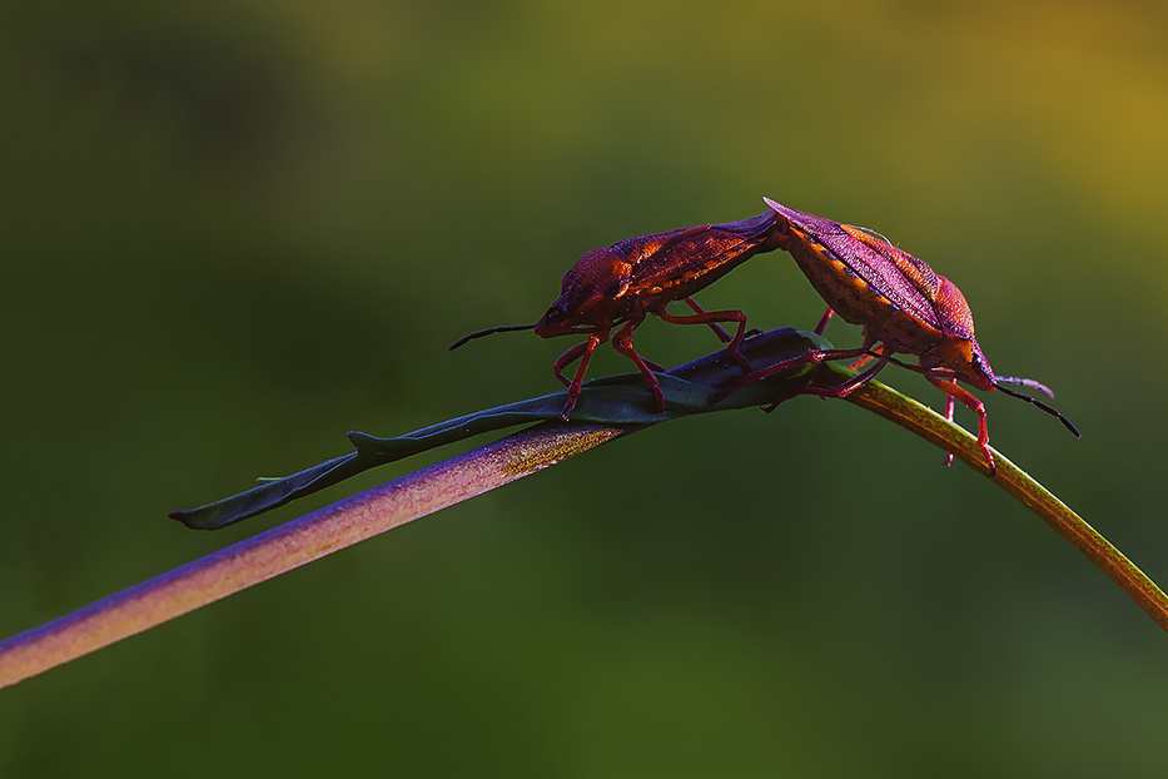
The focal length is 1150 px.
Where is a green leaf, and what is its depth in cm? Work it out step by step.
Pixel: (546, 408)
Edge pixels: (175, 514), (826, 348)
Apparent size = sqrt((826 - 175)**2 + (514 - 348)**2) = 672 px
Actual size ~ 2.9 cm
Depth = focal length * actual size / apparent size = 1150 * 2.9 / 672 = 5.0 cm
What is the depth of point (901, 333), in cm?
5.9
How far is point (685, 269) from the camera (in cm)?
5.8
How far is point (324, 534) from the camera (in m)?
0.044
